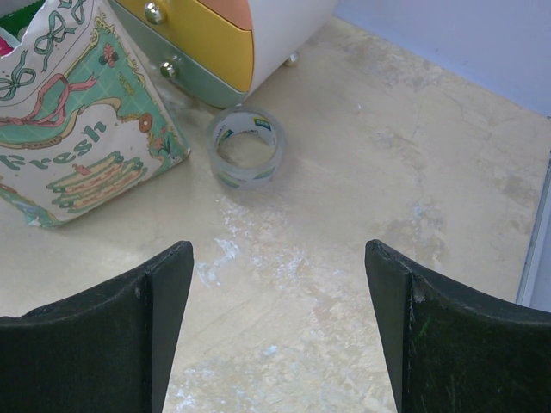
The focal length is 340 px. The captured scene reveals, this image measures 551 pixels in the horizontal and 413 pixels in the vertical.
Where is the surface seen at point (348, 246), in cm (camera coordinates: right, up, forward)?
(8.3, -4.4, 42.2)

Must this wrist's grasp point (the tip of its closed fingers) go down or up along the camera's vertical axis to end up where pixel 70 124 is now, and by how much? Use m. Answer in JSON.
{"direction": "up", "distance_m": 0.080}

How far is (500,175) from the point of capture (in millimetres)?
481

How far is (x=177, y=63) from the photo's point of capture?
402 millimetres

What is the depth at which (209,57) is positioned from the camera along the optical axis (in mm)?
351

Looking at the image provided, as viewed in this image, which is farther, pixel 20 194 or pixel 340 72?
pixel 340 72

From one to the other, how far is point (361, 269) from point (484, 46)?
386 millimetres

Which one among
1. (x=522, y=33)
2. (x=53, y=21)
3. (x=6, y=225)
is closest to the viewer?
(x=53, y=21)

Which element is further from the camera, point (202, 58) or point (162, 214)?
point (162, 214)

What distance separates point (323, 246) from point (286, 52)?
0.232 meters

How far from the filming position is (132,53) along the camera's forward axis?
0.875 feet

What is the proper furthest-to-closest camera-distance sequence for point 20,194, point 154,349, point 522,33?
point 522,33, point 20,194, point 154,349

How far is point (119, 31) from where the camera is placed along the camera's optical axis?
0.805ft

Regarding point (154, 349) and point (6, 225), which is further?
point (6, 225)

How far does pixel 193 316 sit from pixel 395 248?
25.8 centimetres

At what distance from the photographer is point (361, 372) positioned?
374mm

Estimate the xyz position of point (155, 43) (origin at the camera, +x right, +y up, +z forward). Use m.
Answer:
(-0.151, 0.201, 0.402)

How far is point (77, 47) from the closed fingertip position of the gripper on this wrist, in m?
0.191

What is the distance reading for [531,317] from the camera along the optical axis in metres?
0.064

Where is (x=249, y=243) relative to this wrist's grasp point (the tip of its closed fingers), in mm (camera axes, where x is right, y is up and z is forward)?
(-38, -23, 261)

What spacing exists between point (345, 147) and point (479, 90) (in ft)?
0.839

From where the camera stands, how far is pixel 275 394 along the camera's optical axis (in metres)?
0.358

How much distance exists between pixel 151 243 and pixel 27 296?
0.459 ft

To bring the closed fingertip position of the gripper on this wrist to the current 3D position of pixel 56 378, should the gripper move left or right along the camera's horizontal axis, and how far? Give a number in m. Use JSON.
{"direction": "left", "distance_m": 0.040}

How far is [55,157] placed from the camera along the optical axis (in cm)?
26.6

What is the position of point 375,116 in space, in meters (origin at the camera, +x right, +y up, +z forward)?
(0.138, 0.138, 0.493)

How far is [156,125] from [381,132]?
307mm
